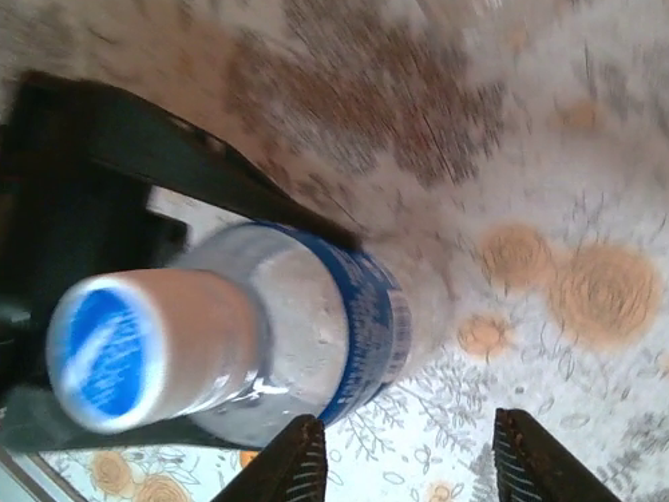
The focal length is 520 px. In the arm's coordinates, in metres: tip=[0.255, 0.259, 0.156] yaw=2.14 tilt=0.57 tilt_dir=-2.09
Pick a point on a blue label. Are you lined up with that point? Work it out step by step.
Blue label: at (101, 375)
Where the gripper would land: (501, 343)
Error right in the picture ≈ -0.051 m
Error up in the picture ≈ 0.013 m (measured parallel to the ground, though from here the point appears below the landing spot)
Picture right, in the arm's axes = (cos(yaw), sin(yaw)) = (cos(2.14), sin(2.14)) = (-0.539, 0.842)
Picture up, in the arm's axes = (-sin(yaw), cos(yaw)) = (-0.842, -0.539)
Move = error right × picture right + error up × picture up = -0.051 × (-0.539, 0.842) + 0.013 × (-0.842, -0.539) = (0.017, -0.050) m
Target = tip + move = (0.255, 0.259) + (0.017, -0.050) = (0.272, 0.209) m
Length of the move = √(0.017² + (-0.050)²) = 0.053 m
Lined up (within 0.02 m)? 0.053 ≥ 0.02, so no
